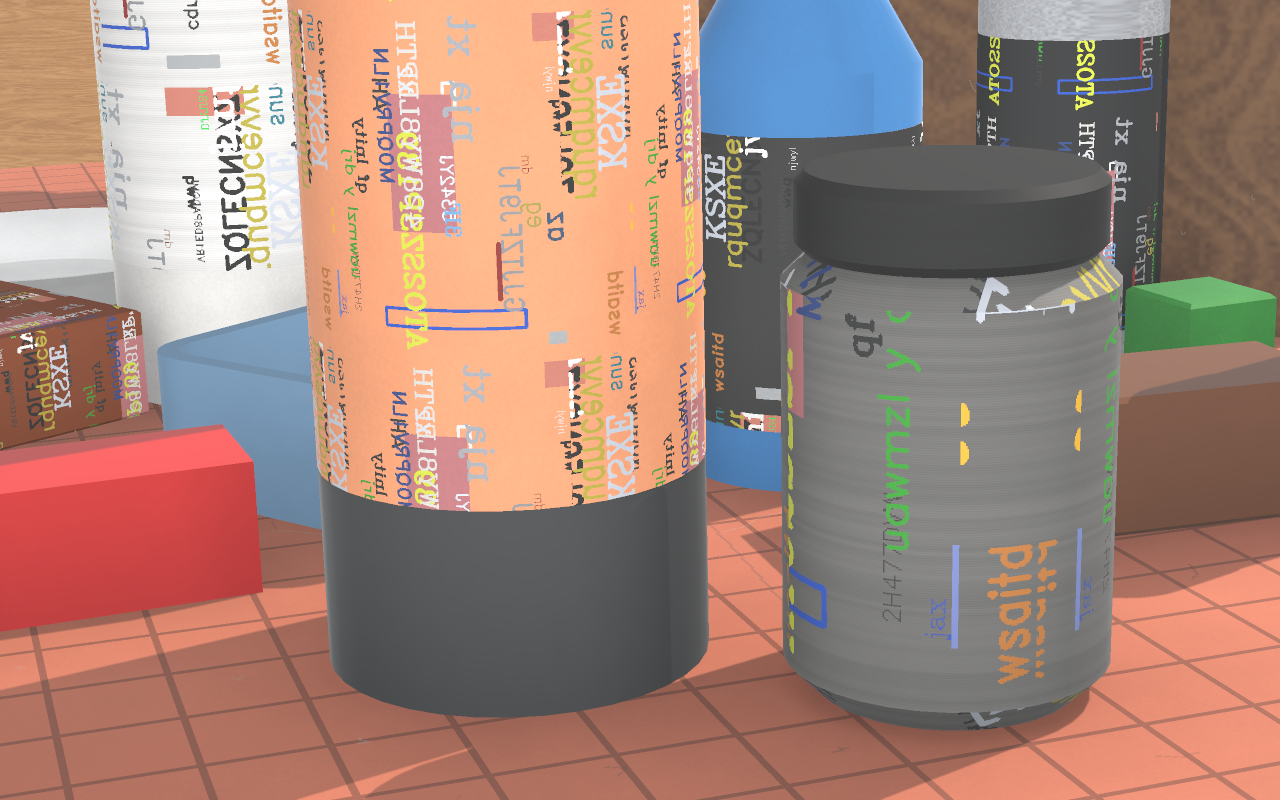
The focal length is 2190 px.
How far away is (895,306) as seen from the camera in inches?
14.62

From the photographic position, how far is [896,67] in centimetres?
51.7

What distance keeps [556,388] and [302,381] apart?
0.442 ft

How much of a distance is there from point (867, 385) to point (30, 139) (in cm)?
391.3

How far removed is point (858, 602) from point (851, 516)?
0.052 feet

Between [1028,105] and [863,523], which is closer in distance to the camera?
[863,523]

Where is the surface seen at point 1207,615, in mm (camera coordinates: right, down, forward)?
(116, 44, 447)

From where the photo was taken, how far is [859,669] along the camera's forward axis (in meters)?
0.391

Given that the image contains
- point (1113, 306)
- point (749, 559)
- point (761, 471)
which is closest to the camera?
point (1113, 306)

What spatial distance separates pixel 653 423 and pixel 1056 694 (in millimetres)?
87

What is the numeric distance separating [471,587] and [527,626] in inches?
0.49

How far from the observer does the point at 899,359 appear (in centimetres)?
37.3

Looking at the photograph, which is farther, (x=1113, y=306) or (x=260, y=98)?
(x=260, y=98)

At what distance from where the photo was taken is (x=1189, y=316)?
23.35 inches

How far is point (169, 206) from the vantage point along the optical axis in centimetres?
61.2

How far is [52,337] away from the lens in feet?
1.948

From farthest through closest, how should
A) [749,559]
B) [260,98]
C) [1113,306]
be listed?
[260,98], [749,559], [1113,306]

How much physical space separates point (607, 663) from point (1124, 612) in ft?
0.374

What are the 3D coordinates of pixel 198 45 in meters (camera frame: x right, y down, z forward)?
(-0.120, -0.097, 0.598)

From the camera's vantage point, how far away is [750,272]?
20.64 inches

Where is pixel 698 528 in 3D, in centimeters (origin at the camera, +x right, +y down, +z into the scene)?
(1.1, 2.5, 42.3)

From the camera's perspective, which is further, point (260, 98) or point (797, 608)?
point (260, 98)

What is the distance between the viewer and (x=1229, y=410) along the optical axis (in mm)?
496
